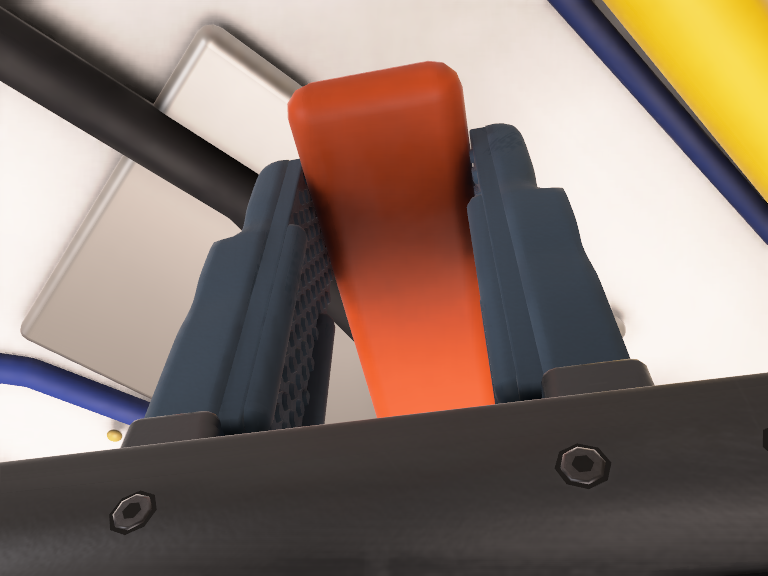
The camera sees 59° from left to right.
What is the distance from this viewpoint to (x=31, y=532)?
0.066 m

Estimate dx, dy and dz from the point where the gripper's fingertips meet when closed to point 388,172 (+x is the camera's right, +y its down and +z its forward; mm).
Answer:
(-2, -3, -17)

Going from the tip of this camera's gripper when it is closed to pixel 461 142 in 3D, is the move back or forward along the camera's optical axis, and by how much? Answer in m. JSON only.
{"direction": "back", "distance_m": 0.019}

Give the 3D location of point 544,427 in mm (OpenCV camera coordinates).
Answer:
(15, 13, 64)

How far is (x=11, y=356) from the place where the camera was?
1.085 feet

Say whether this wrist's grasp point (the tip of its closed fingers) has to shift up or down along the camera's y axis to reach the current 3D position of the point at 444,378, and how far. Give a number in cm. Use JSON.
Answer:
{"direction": "down", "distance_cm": 4.3}

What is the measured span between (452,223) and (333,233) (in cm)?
2.6

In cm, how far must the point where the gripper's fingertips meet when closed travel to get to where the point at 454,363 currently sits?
4.4

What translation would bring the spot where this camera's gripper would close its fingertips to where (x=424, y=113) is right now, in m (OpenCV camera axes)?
(0.005, -0.013, -0.025)

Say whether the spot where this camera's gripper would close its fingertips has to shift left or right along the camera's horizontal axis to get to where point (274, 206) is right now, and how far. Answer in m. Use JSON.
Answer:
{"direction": "left", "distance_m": 0.024}

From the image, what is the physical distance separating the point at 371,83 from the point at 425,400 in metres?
0.085

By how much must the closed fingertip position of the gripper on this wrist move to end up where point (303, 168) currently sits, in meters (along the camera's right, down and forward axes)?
(-0.019, -0.004, -0.015)

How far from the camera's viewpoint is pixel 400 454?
65 mm

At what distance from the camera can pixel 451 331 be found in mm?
161

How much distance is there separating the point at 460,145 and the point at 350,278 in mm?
39

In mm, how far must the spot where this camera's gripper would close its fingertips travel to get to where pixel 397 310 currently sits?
26

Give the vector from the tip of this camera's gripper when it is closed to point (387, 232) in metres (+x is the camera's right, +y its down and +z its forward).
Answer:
(-0.002, 0.008, -0.009)

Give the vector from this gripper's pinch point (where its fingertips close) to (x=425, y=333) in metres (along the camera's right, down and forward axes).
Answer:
(0.007, 0.031, 0.009)

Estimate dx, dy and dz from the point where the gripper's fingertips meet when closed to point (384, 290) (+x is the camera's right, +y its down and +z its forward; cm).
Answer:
(-0.3, 2.1, 0.1)

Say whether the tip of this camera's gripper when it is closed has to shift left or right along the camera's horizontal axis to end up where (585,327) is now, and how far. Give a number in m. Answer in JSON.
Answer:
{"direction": "right", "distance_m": 0.023}
